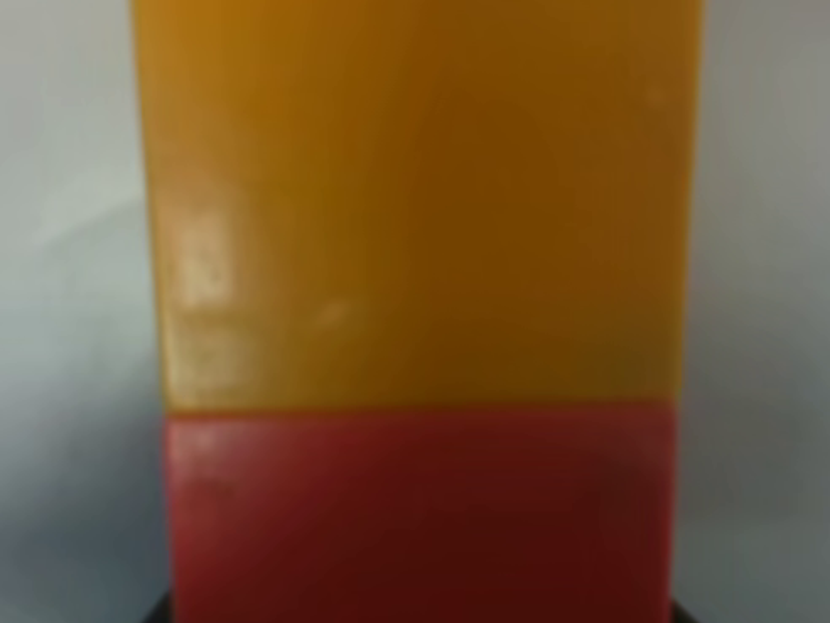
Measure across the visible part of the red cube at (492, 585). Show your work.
Real size: about 4.1 cm
Endpoints: (174, 585), (667, 585)
Size in pixels = 667 - 174 = 493 px
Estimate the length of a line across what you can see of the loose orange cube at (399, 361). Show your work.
Real size: about 4.1 cm
Endpoints: (162, 361), (680, 361)
Size in pixels = 680 - 162 = 518 px
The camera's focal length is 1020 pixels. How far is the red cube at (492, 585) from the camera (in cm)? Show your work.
Depth = focal length * real size / size in pixels = 1020 * 4.1 / 493 = 8.5 cm
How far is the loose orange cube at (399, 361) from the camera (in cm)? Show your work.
Depth = focal length * real size / size in pixels = 1020 * 4.1 / 518 = 8.1 cm
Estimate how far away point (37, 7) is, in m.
0.105
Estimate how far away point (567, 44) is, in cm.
7.7
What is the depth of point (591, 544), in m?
0.085
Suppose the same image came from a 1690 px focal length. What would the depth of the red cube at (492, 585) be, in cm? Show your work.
Depth = focal length * real size / size in pixels = 1690 * 4.1 / 493 = 14.1 cm
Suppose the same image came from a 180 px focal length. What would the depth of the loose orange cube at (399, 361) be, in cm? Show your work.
Depth = focal length * real size / size in pixels = 180 * 4.1 / 518 = 1.4 cm
